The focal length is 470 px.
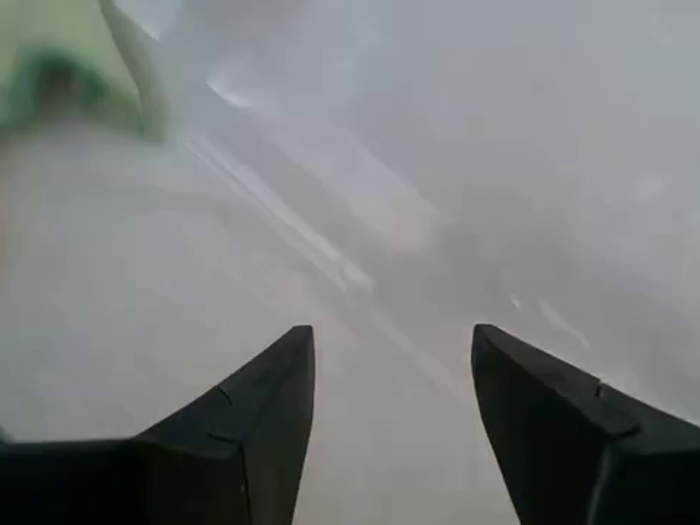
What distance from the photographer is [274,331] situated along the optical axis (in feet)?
1.03

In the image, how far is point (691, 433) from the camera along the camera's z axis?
0.06 m

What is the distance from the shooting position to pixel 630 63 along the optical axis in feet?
0.89

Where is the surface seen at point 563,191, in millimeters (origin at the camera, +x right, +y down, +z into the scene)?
(127, -42, 280)

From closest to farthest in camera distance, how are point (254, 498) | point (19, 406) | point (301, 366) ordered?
point (254, 498) < point (301, 366) < point (19, 406)

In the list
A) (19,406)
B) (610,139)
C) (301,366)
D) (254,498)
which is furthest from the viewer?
(19,406)

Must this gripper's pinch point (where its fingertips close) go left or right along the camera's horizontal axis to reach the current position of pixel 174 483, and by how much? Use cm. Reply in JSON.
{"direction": "left", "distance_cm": 2.5}

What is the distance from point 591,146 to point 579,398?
0.818 ft

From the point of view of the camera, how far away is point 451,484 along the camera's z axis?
29.9cm

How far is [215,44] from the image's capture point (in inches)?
12.27

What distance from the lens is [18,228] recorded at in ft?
1.14

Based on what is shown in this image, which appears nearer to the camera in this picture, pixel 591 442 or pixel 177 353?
pixel 591 442

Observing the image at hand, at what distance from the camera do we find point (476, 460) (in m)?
0.30

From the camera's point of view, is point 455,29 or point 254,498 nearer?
point 254,498

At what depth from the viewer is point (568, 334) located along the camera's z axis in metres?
0.28

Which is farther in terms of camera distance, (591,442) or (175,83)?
(175,83)

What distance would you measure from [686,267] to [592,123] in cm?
9.9

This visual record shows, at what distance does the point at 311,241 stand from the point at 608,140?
188 millimetres

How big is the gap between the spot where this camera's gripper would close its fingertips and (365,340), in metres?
0.20

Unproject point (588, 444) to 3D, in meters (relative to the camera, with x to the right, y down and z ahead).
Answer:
(0.031, 0.024, 0.062)

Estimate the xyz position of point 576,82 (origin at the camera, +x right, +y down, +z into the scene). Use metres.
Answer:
(0.133, -0.105, 0.276)

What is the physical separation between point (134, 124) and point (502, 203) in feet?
0.82

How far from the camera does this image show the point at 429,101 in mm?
290

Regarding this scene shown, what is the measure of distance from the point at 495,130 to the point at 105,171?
0.26 m

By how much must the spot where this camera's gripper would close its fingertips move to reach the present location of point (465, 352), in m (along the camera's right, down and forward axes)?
(0.062, 0.037, 0.184)

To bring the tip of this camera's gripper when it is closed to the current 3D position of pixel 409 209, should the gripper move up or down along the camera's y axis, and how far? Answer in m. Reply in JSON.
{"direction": "up", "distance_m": 0.052}

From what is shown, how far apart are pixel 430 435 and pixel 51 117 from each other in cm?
34.2
